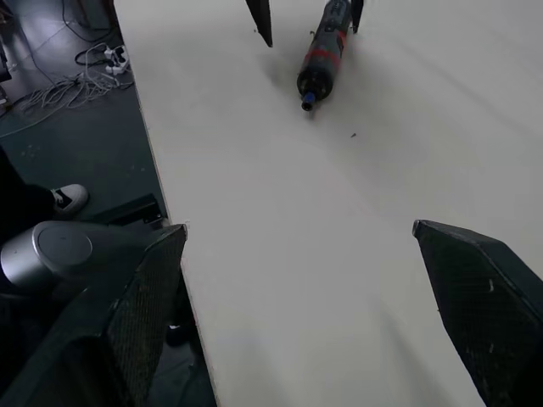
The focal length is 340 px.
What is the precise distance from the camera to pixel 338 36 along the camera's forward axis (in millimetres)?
315

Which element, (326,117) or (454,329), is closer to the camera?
(454,329)

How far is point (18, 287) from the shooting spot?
31.5 centimetres

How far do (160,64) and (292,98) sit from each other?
14.5 cm

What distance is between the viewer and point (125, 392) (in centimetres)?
6.3

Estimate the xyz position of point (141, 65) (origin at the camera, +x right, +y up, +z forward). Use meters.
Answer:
(-0.131, 0.142, 0.341)

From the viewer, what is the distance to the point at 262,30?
28.4cm

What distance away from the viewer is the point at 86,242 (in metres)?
0.370

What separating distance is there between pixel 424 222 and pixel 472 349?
0.038 m

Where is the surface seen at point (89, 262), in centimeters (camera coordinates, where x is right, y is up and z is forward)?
(-19.3, -6.3, 35.7)

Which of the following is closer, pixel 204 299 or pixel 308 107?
pixel 204 299

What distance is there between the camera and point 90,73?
1482 mm

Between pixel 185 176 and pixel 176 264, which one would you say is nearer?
pixel 176 264

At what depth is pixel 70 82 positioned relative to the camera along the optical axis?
1448 millimetres

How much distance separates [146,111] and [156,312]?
0.853 ft

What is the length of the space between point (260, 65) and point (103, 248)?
0.264 metres

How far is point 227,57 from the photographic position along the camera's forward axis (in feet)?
1.126
